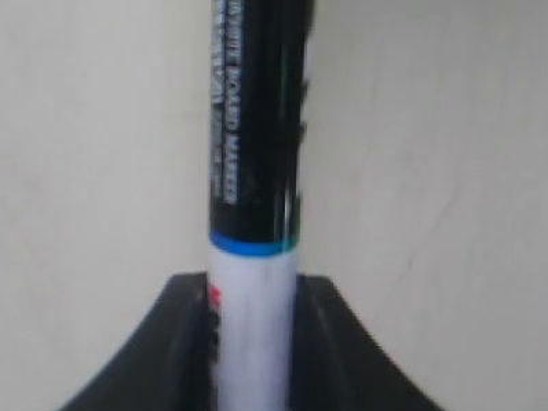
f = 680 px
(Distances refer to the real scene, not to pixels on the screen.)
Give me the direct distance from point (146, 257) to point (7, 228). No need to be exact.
roughly 0.03 m
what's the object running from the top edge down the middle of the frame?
It's a whiteboard marker.
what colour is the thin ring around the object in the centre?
The ring is blue.
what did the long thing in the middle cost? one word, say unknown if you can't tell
Unknown
